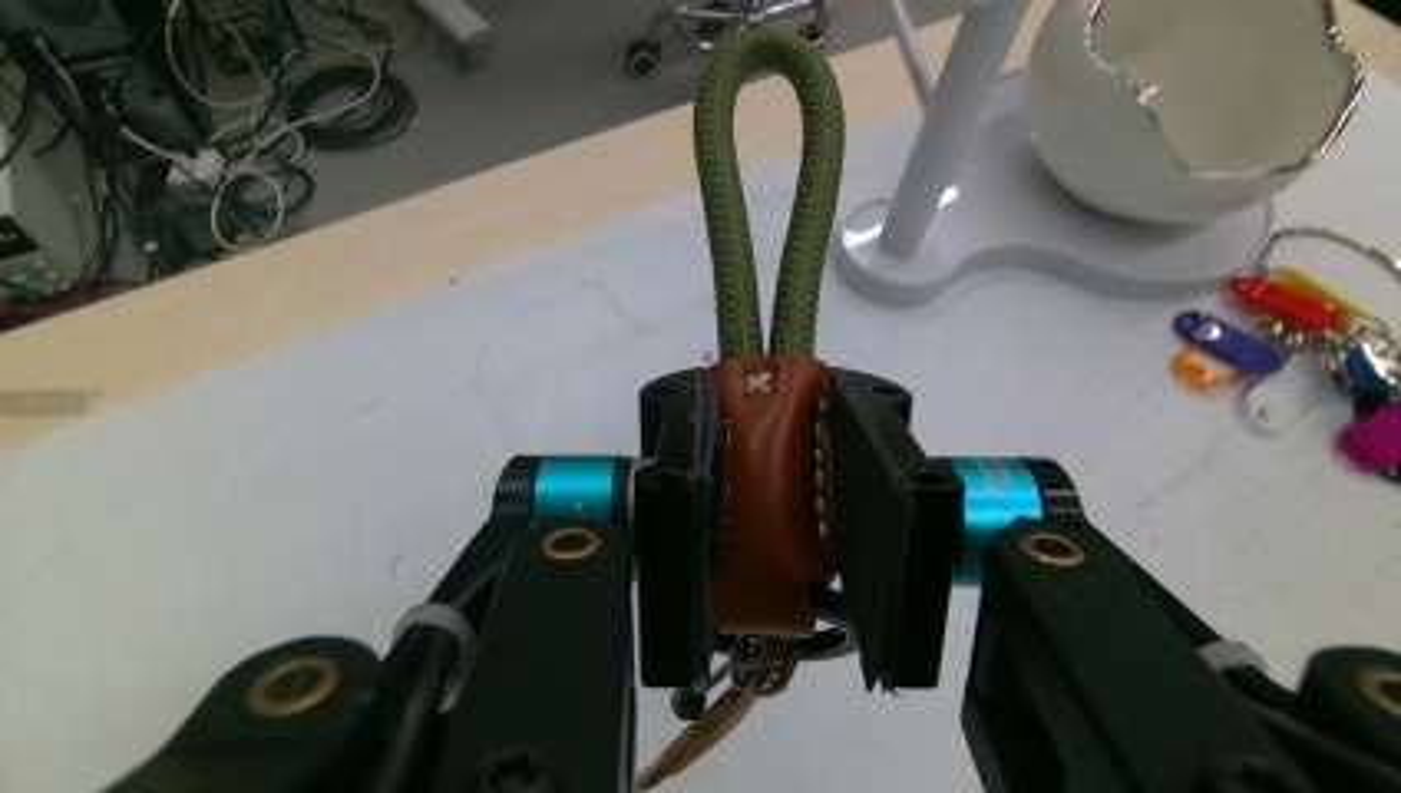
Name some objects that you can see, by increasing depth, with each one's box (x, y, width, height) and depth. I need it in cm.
- white ceramic bowl: [1024, 0, 337, 225], 29.5 cm
- colorful key tag: [1242, 360, 93, 76], 32.5 cm
- colorful key tag: [1338, 344, 63, 52], 32.8 cm
- colorful key tag: [1170, 344, 69, 46], 33.1 cm
- colorful key tag: [1226, 274, 116, 56], 34.0 cm
- colorful key tag: [1173, 311, 112, 66], 34.1 cm
- colorful key tag: [1269, 264, 106, 57], 35.3 cm
- white stand: [833, 0, 436, 304], 36.7 cm
- black cable: [221, 165, 93, 50], 122.8 cm
- black cable: [284, 63, 132, 89], 133.3 cm

